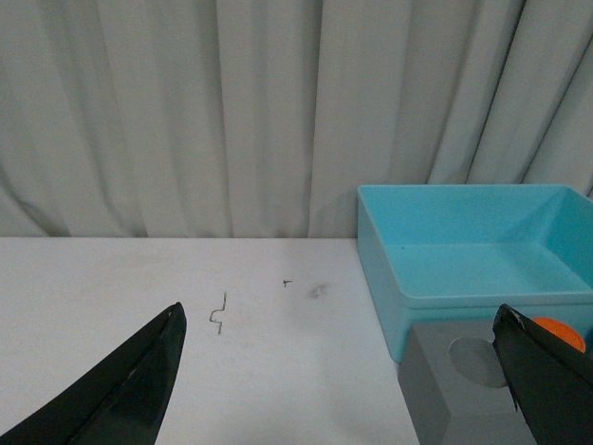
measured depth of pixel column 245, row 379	38.0cm.
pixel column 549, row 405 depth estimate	8.0cm.
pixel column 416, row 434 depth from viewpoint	33.2cm.
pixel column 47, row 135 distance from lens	48.6cm.
